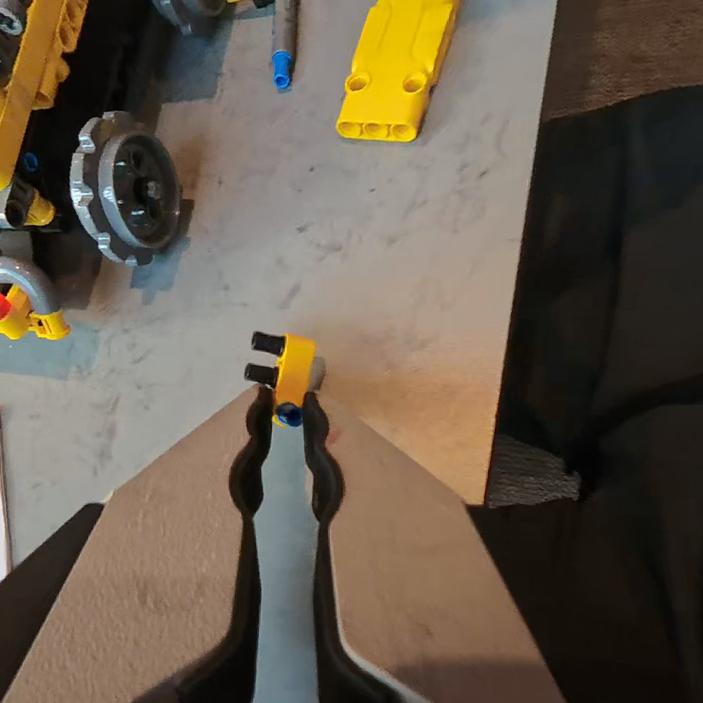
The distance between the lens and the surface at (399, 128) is 18 cm.
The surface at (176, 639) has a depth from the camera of 7 cm.
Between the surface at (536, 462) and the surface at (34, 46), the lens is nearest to the surface at (34, 46).
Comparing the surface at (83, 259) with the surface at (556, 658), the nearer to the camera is the surface at (556, 658).
